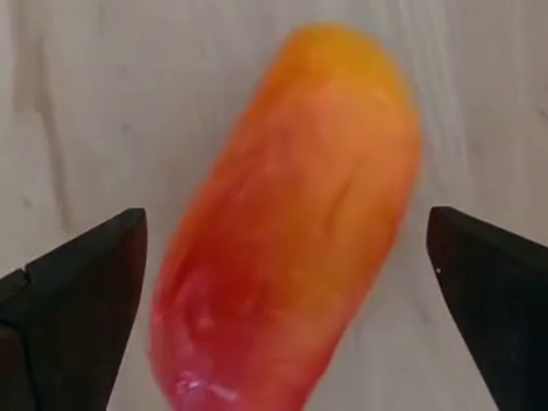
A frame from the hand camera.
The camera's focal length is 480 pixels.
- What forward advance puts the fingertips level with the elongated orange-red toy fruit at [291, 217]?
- Around 0.006 m forward.
